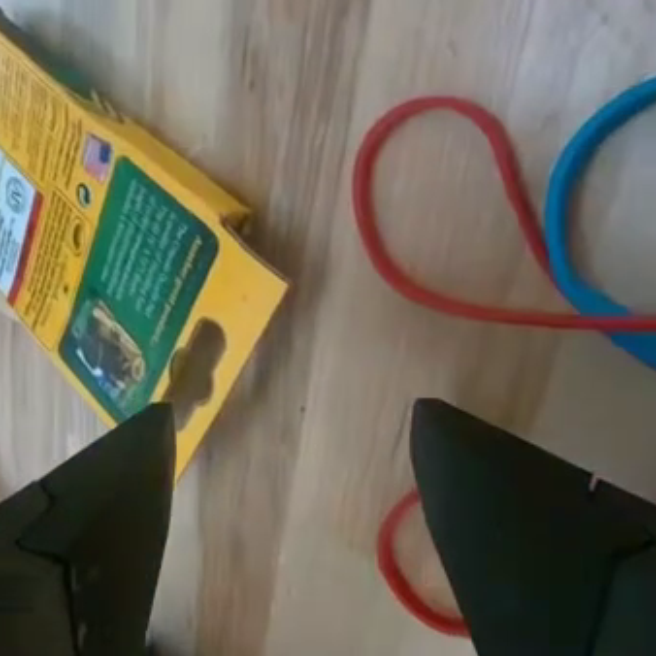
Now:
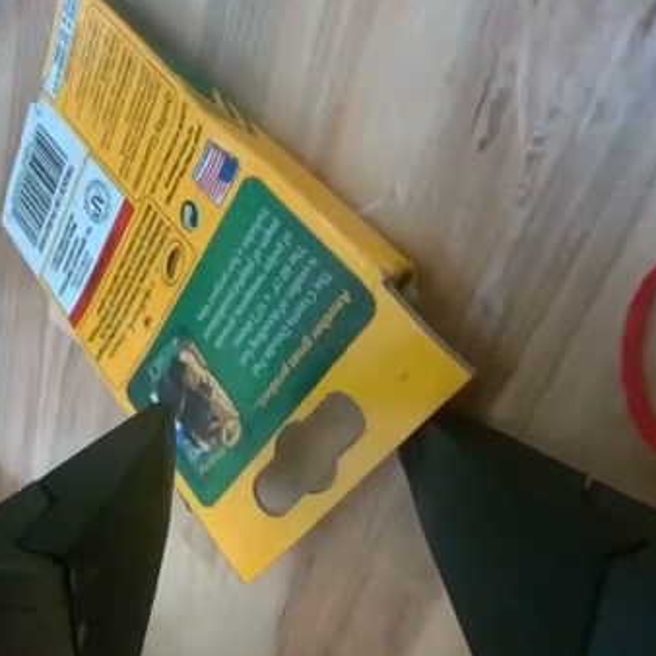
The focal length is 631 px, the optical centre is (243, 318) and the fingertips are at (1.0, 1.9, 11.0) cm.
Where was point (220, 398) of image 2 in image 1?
[126, 342]
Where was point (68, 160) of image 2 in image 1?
out of view
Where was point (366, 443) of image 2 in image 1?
[229, 355]
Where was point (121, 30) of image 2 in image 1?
[12, 51]
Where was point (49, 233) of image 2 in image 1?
out of view
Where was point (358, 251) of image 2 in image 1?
[201, 202]
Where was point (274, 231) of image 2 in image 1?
[143, 197]
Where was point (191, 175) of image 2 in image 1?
[80, 162]
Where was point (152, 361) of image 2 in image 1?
[74, 323]
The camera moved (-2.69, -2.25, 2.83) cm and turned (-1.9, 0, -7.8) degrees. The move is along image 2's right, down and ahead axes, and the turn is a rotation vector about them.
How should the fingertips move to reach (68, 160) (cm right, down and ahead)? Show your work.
Match in image 1: out of view, so can't triangulate
Depth ≈ 14.0 cm
Right of the camera = (x − centre x) × depth / focal length = (68 − 243) × 14.0 / 631 = -3.9 cm
Down from the camera = (y − centre y) × depth / focal length = (160 − 318) × 14.0 / 631 = -3.5 cm
Offset = (right, down, depth) − fingertips = (-3.9, -3.5, 14.0) − (1.0, 1.9, 11.0) = (-4.9, -5.4, 3.0) cm
Between the fingers? no
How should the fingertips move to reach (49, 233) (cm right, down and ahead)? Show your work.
Match in image 1: out of view, so can't triangulate
Depth ≈ 15.0 cm
Right of the camera = (x − centre x) × depth / focal length = (49 − 243) × 15.0 / 631 = -4.6 cm
Down from the camera = (y − centre y) × depth / focal length = (233 − 318) × 15.0 / 631 = -2.0 cm
Offset = (right, down, depth) − fingertips = (-4.6, -2.0, 15.0) − (1.0, 1.9, 11.0) = (-5.6, -3.9, 4.0) cm
Between the fingers? no
